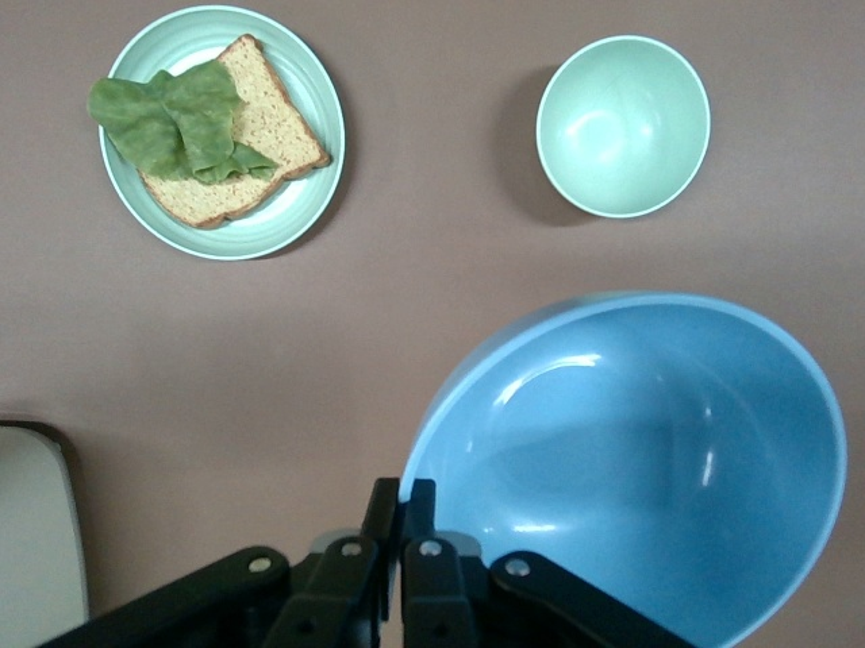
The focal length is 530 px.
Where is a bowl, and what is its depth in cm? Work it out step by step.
Pixel: (623, 114)
Edge pixels: (623, 35), (623, 218)
Span in pixels = 218 - 35 = 183 px
Actual span ~ 13.9 cm
Depth = focal length * actual span / span in pixels = 530 * 13.9 / 183 = 40.3 cm
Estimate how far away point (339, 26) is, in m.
0.44
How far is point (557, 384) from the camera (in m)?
0.19
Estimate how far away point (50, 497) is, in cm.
45.6
